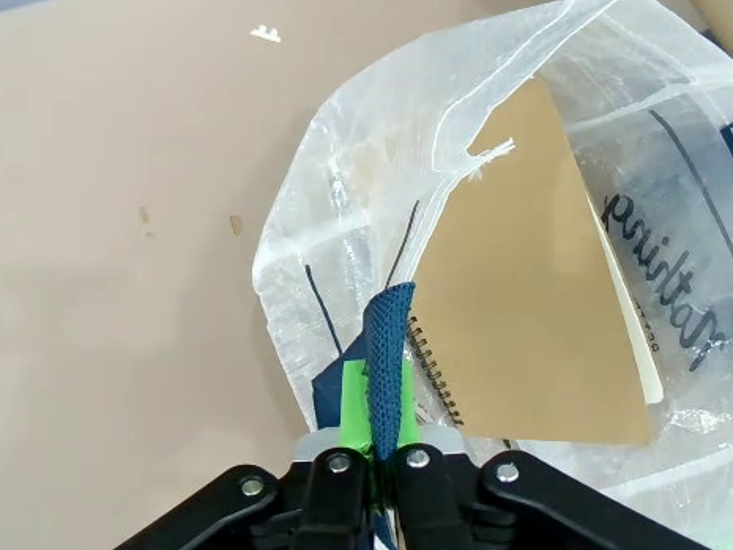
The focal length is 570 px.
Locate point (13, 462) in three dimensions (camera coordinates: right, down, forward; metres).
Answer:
(-0.232, 0.121, 0.308)

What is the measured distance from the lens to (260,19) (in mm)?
377

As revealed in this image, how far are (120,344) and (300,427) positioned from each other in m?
0.127

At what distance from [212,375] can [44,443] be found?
0.122 meters

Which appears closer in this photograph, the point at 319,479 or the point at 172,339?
the point at 319,479

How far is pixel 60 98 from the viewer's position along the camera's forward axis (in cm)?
33.6

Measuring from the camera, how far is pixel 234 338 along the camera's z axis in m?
0.356

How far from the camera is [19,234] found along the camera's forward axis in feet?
1.063

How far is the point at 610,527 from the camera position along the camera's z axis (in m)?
0.085

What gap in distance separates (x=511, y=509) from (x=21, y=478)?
0.341 meters

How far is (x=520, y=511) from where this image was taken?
0.319 feet

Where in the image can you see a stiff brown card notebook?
(533,287)

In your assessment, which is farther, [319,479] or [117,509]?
[117,509]

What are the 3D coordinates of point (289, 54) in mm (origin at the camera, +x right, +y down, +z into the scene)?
(-57, -156, 381)

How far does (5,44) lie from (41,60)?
0.035 m

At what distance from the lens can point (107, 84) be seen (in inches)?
13.61

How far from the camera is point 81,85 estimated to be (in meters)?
0.341
